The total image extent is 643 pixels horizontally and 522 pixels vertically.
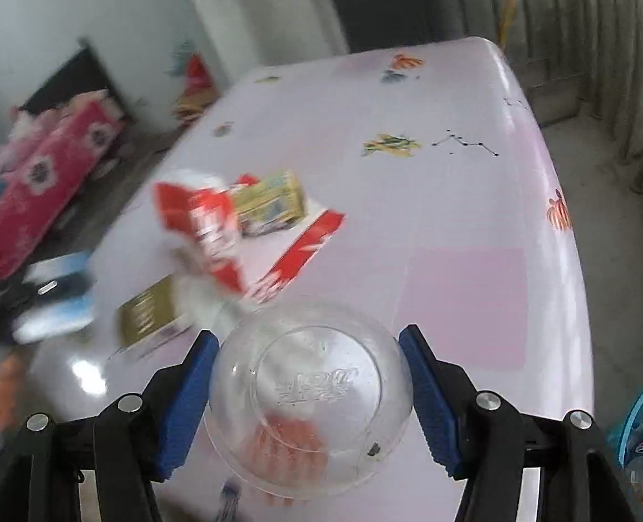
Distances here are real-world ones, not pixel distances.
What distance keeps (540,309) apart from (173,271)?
34.9cm

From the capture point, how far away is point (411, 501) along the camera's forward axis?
0.16 m

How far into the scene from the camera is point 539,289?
210 mm

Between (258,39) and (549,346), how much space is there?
3.334 ft

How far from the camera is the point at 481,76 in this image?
423mm

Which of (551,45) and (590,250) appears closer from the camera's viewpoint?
(590,250)

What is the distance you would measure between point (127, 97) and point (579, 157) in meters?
2.62

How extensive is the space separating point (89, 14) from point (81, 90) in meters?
0.63

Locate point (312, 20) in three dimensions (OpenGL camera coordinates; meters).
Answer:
(-0.019, 0.679, -0.795)

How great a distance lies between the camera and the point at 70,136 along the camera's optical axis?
164.8 cm

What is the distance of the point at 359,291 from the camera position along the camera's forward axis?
263mm

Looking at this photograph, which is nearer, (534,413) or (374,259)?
(534,413)

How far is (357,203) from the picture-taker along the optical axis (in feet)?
1.07

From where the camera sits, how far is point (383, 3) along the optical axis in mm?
774

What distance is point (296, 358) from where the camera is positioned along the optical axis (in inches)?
3.91

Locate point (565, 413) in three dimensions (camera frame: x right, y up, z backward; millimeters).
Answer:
(150, -95, -154)

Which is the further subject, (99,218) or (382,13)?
(99,218)
